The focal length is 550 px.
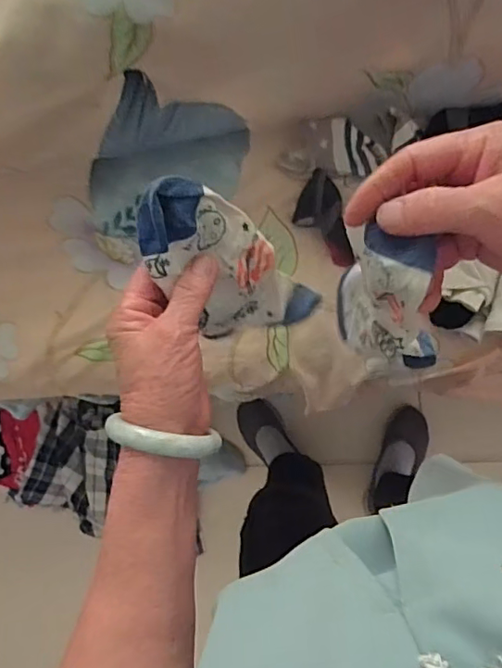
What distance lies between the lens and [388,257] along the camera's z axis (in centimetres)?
29.6

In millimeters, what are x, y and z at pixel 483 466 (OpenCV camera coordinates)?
(478, 273, 1117)

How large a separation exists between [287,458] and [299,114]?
27.93 inches

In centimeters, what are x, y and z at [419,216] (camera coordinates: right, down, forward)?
(8.5, -5.9, 27.6)

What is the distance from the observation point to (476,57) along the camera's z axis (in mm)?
605

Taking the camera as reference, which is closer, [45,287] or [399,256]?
[399,256]

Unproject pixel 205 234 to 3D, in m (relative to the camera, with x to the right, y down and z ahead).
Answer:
(-0.029, -0.063, 0.349)

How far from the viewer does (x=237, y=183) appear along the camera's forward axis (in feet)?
2.406

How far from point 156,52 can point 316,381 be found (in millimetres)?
435

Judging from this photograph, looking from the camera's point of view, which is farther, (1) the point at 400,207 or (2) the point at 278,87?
(2) the point at 278,87

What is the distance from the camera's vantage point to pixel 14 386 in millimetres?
801

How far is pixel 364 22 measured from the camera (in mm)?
566

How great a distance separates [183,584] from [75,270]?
0.545m

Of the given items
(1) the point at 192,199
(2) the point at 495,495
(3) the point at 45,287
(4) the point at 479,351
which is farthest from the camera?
(3) the point at 45,287

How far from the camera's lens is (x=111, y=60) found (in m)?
0.548

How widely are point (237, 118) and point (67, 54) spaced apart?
193 mm

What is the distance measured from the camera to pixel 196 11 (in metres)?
0.524

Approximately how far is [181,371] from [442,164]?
0.181m

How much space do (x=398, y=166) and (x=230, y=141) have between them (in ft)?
1.462

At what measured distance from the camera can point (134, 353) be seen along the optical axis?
0.319 meters

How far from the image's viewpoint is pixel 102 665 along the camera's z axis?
0.293 metres

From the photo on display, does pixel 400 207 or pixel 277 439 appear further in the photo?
pixel 277 439

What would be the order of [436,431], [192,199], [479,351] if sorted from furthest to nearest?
1. [436,431]
2. [479,351]
3. [192,199]
